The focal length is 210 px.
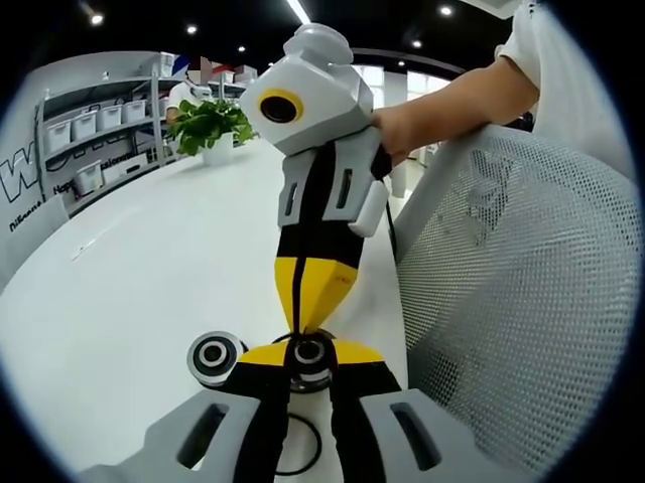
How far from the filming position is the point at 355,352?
9.4cm

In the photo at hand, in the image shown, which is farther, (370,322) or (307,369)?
(370,322)

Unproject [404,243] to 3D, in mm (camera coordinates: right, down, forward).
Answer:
(109, -5, 258)

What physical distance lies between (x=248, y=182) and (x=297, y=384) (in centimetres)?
48.5

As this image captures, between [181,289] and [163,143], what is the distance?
2756mm

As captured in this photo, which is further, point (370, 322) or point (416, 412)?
point (370, 322)

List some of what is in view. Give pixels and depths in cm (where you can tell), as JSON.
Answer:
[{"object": "small metal wheel", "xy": [307, 356], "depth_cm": 11.9}, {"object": "loose black rubber ring", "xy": [318, 446]}]

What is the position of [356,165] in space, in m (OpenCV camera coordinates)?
(0.022, -0.049, 0.120)

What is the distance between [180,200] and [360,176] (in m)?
0.469

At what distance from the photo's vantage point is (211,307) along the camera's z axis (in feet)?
0.562

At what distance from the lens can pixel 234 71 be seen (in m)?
3.002

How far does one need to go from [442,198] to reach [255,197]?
0.330m

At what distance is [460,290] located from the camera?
6.04 inches

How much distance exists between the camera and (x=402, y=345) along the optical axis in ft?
0.464

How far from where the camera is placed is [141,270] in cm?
20.9

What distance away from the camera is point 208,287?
0.193m

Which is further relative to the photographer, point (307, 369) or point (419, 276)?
point (419, 276)

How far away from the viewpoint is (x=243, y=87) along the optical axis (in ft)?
10.435
